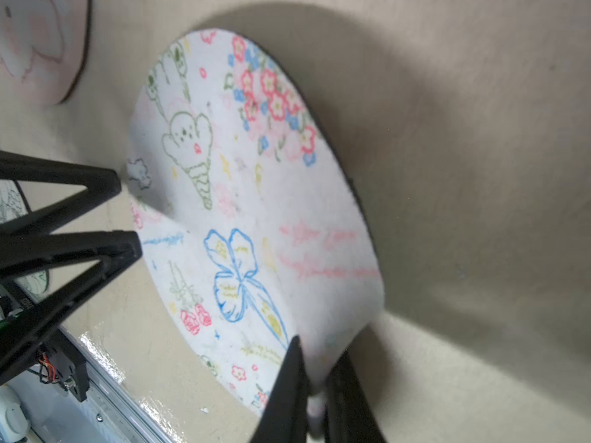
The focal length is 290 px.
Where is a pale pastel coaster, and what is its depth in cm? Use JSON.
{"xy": [259, 256], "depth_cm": 11.9}
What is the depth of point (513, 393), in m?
0.092
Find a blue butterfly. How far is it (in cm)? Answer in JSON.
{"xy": [239, 292], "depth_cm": 13.4}
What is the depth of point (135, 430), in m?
0.295
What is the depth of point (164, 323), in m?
0.197
